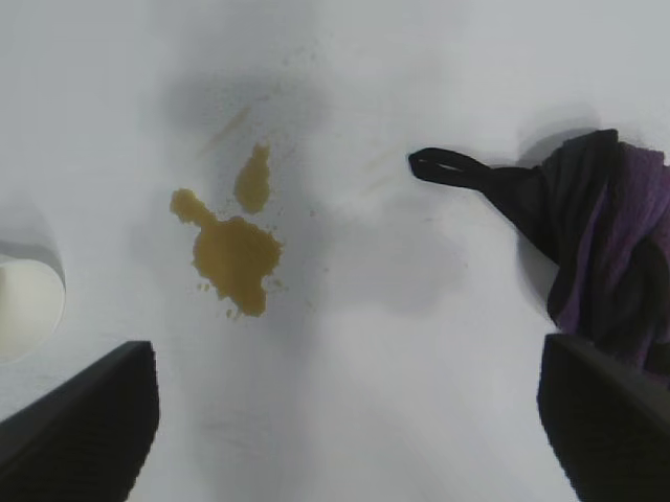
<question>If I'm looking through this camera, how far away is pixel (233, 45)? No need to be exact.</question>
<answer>approx. 33 centimeters</answer>
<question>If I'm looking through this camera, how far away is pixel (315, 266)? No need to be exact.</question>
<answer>approx. 31 centimeters</answer>
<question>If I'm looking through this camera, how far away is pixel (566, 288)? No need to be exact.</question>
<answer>approx. 24 centimeters</answer>
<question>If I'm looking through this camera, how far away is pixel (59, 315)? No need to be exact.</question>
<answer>approx. 36 centimeters</answer>
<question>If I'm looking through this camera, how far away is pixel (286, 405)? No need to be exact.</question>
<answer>approx. 31 centimeters</answer>
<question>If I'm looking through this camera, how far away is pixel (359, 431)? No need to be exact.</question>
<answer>approx. 29 centimeters</answer>
